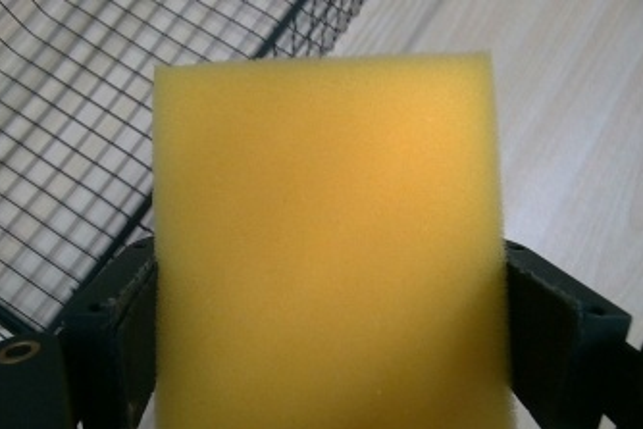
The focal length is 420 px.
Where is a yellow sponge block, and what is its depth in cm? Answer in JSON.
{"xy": [332, 318], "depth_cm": 7.9}
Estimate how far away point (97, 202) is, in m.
0.208
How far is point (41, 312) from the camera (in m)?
0.197
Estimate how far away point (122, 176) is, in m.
0.211
